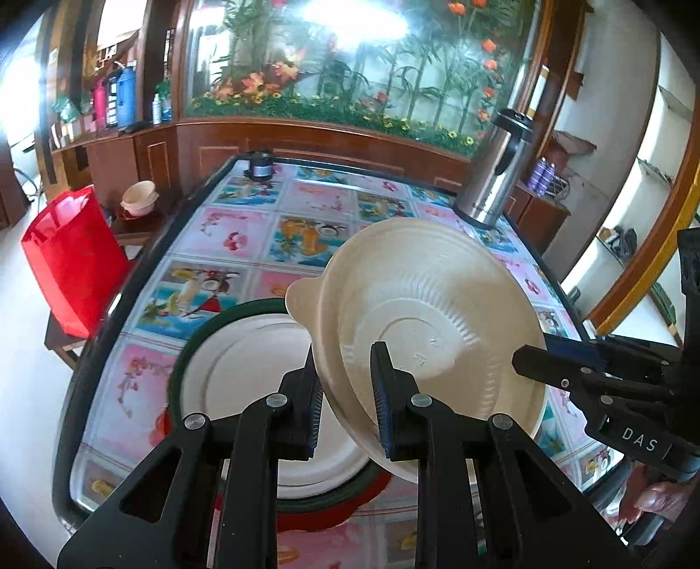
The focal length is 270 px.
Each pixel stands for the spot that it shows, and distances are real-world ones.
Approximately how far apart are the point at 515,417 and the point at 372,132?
134.6 cm

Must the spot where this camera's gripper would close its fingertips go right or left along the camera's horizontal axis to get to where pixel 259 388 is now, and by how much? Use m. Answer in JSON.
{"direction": "left", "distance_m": 0.065}

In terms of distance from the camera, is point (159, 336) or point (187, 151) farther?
point (187, 151)

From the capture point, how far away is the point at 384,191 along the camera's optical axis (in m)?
0.623

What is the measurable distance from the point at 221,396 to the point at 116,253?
2.168 ft

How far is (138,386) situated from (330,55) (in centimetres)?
141.4

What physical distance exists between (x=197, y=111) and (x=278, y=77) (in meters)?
0.458

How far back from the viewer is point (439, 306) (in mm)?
177

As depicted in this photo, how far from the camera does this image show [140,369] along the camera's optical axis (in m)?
0.220

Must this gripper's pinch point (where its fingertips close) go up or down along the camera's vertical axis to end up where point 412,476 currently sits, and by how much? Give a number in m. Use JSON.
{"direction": "down", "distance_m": 0.041}

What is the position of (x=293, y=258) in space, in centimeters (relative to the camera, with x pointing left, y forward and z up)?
(7.9, 39.3, 4.1)

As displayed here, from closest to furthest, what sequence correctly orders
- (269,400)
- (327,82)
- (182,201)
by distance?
(269,400)
(182,201)
(327,82)

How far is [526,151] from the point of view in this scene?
0.457 metres

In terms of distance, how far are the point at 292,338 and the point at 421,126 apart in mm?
1400

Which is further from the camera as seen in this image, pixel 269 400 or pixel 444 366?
pixel 444 366

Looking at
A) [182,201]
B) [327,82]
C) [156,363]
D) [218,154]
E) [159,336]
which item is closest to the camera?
[156,363]

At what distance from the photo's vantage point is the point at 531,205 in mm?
1264

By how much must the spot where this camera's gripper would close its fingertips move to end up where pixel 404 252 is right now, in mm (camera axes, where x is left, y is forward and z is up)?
(-35, 29, 55)

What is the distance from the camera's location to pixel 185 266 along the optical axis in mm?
338

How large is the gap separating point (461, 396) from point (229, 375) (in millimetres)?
163

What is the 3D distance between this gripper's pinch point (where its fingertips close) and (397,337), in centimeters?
4.3

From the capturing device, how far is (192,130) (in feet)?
3.441

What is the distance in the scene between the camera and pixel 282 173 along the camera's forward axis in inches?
23.39

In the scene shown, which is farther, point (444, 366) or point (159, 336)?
point (159, 336)

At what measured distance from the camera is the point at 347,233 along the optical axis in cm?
46.6

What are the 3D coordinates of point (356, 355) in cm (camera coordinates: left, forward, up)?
(-0.5, 14.4, -3.8)

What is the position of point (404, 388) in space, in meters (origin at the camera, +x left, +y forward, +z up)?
(-0.020, 0.089, -0.036)
